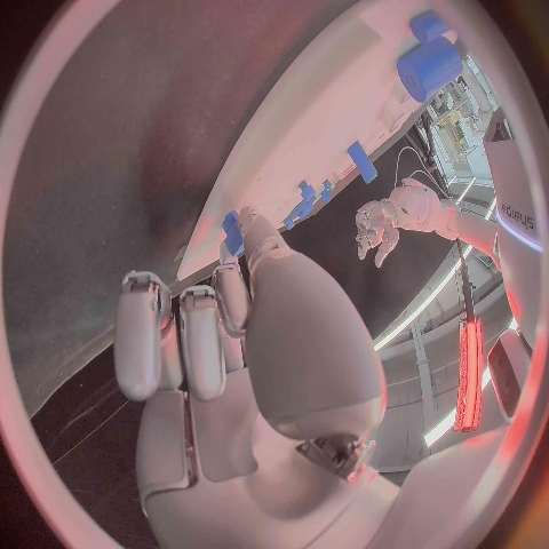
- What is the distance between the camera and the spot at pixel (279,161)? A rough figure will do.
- 3 in
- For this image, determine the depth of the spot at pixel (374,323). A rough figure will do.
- 43 in
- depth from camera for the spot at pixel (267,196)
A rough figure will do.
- 4 in
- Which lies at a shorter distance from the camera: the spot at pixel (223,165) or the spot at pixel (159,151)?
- The spot at pixel (159,151)
